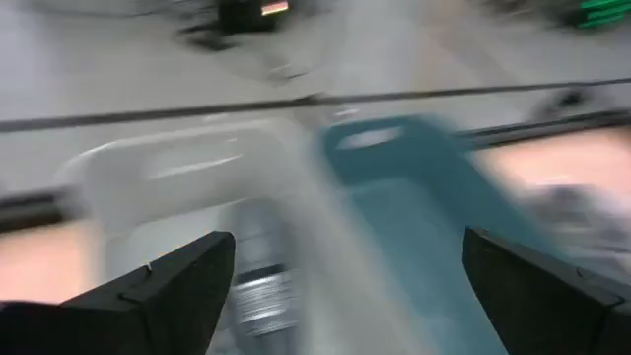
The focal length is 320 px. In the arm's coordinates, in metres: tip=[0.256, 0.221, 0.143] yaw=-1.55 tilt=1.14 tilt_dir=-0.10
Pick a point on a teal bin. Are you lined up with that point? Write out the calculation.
Teal bin: pixel (419, 193)
Going straight down, the gripper lands at: (291, 334)
Error right in the picture ≈ 0.123 m
Error up in the picture ≈ 0.148 m
Picture right, in the arm's axes = (cos(yaw), sin(yaw)) = (cos(-1.55), sin(-1.55)) = (0.021, -1.000)
Picture up, in the arm's axes = (-sin(yaw), cos(yaw)) = (1.000, 0.021)
Move = error right × picture right + error up × picture up = 0.123 × (0.021, -1.000) + 0.148 × (1.000, 0.021) = (0.151, -0.120) m
Target = tip + move = (0.256, 0.221) + (0.151, -0.120) = (0.407, 0.101) m
Distance to move = √(0.151² + (-0.120)²) = 0.193 m
Lined up (within 0.02 m)? 0.193 ≥ 0.02, so no
